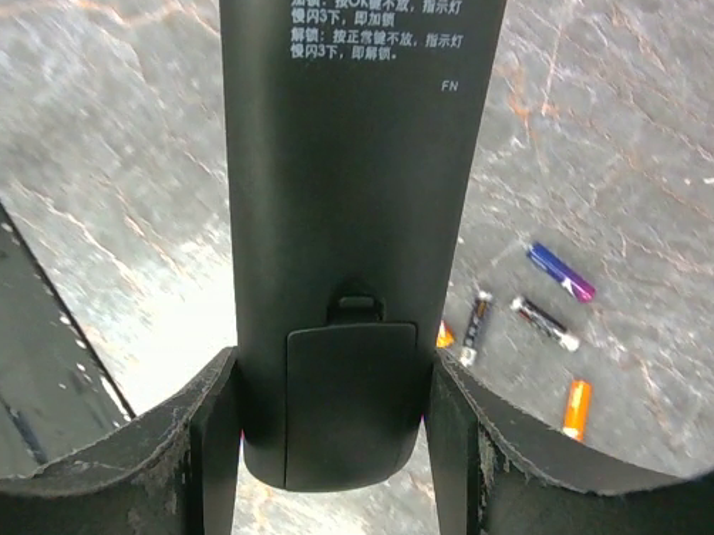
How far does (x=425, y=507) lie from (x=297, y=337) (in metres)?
0.232

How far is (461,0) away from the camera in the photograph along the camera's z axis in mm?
90

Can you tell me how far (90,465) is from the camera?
0.073 metres

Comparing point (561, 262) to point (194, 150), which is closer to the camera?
point (561, 262)

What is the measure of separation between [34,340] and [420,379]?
0.995ft

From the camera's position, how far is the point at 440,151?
0.329ft

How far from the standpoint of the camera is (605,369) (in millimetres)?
311

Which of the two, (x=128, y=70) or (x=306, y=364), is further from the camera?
(x=128, y=70)

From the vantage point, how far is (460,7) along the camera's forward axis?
0.090m

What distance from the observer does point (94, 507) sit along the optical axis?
1.98 inches

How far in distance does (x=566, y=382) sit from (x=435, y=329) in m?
0.220

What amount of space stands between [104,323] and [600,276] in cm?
29.8

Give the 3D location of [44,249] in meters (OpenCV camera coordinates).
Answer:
(-0.200, -0.011, 0.350)

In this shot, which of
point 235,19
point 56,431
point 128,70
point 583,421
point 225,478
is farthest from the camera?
point 128,70

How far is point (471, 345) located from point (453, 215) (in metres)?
0.213

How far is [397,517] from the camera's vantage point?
30.4 centimetres

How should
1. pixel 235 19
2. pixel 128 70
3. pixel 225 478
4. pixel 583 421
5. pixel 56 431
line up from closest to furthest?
1. pixel 235 19
2. pixel 225 478
3. pixel 583 421
4. pixel 56 431
5. pixel 128 70

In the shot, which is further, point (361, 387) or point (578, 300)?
point (578, 300)

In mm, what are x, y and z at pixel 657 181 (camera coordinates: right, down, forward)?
(175, -50, 328)

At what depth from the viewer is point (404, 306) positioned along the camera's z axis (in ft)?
0.374

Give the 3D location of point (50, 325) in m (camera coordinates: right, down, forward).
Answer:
(-0.191, 0.036, 0.339)

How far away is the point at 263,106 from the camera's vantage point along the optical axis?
9.1 centimetres

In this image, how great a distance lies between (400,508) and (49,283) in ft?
0.838
